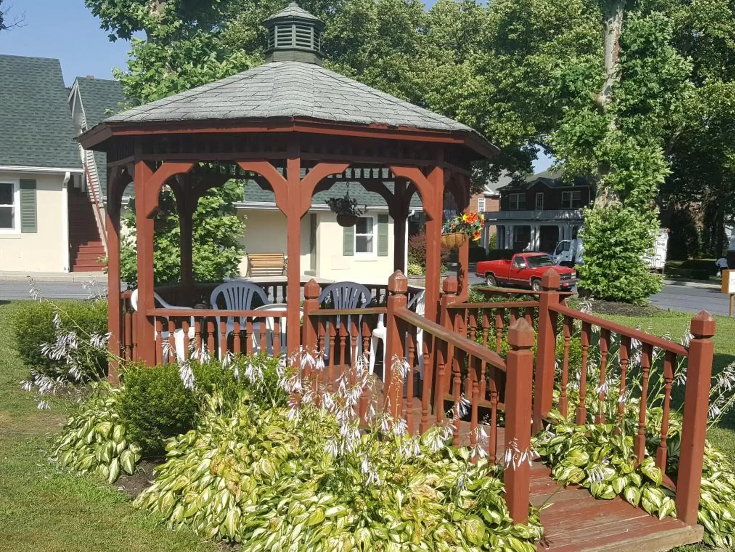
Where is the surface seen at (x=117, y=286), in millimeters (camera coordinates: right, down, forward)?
(-2547, 113, 7898)

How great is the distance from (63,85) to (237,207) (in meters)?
7.92

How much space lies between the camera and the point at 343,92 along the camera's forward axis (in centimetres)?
769

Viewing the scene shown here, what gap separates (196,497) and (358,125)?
3.36 metres

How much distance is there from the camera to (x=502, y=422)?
648 centimetres

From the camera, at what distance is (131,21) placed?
50.0 feet

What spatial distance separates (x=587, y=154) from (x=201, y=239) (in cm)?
1212

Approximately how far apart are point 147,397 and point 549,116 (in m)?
30.8

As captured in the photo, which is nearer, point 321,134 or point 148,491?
point 148,491

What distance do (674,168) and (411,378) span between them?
39.9 m

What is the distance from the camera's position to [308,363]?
18.4 feet

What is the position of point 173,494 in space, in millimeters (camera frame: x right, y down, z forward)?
(-1305, 1470, 5184)

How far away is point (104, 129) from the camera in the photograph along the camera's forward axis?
279 inches

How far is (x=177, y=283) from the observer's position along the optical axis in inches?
464

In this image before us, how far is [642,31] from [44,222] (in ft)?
61.2

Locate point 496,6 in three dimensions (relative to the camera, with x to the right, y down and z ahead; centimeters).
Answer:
(602, -1251, 3552)

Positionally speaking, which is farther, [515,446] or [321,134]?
[321,134]

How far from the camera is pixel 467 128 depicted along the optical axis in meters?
7.28

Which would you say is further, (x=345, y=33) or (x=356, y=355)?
(x=345, y=33)

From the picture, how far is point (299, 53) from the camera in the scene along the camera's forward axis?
8936mm

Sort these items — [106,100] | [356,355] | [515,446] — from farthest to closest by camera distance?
[106,100] → [356,355] → [515,446]

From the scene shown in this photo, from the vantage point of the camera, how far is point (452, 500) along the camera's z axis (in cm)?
437

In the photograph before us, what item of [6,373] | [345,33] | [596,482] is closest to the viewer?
[596,482]
